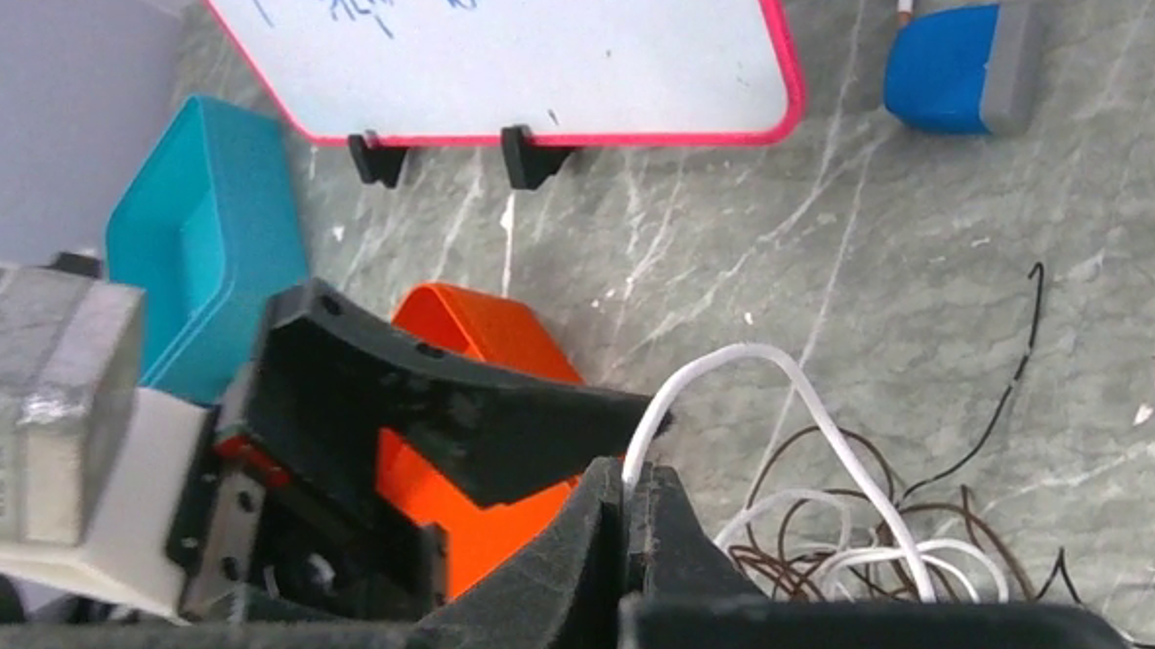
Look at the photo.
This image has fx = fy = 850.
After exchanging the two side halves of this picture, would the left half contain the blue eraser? yes
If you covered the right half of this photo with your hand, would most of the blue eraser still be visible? no
